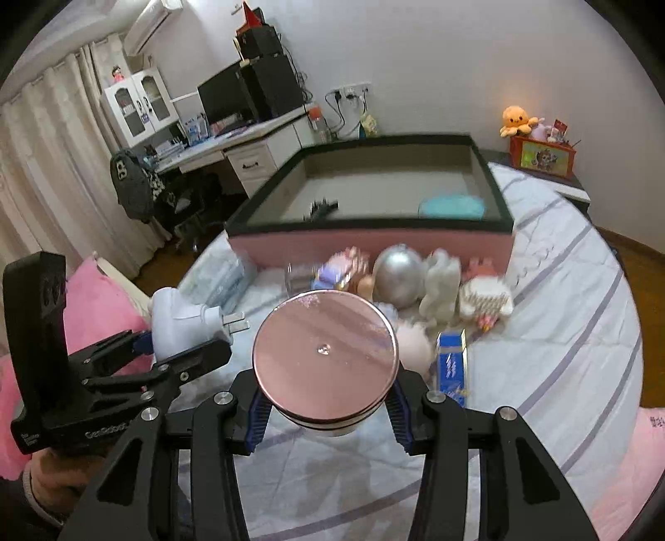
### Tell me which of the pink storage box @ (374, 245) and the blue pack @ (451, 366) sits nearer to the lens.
Pretty sure it's the blue pack.

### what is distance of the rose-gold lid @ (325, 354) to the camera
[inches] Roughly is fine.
About 3 in.

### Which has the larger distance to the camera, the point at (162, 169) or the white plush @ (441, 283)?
It would be the point at (162, 169).

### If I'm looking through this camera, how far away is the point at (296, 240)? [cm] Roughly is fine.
Around 24 cm.

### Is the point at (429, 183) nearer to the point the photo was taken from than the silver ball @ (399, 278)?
no

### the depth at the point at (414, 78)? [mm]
Looks like 931 mm.

